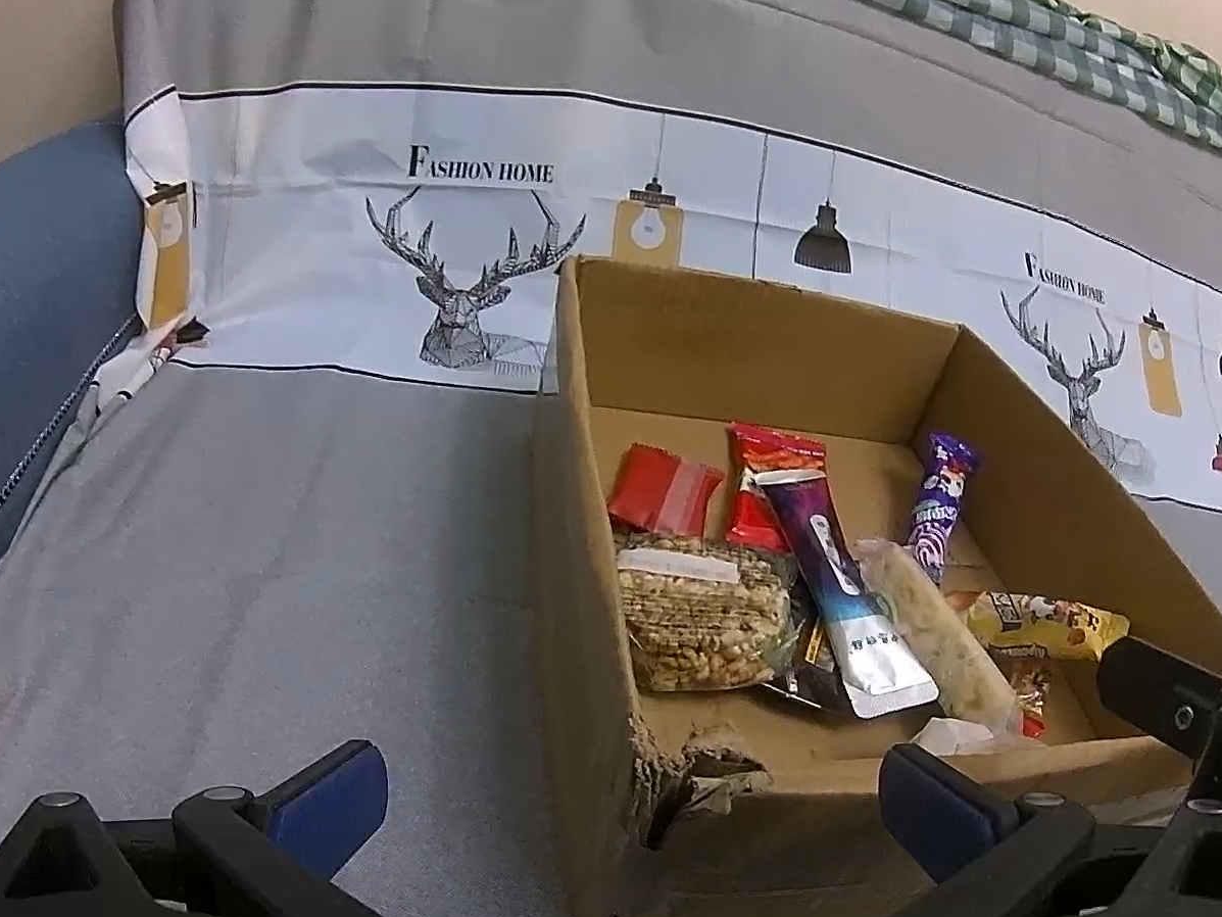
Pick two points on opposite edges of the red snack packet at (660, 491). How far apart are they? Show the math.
True size ≈ 5.0 cm
Opposite edges: (617, 478), (707, 507)
Size in the image = √((707 − 617)² + (507 − 478)²) = 95 px
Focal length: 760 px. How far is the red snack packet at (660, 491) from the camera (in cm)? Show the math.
Depth = focal length × true size / size in the image = 760 × 5.0 / 95 = 40.0 cm
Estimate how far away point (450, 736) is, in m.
0.310
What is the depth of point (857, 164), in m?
0.622
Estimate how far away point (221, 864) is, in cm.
7.2
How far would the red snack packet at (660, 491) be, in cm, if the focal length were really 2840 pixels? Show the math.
Depth = focal length × true size / size in the image = 2840 × 5.0 / 95 = 149.5 cm
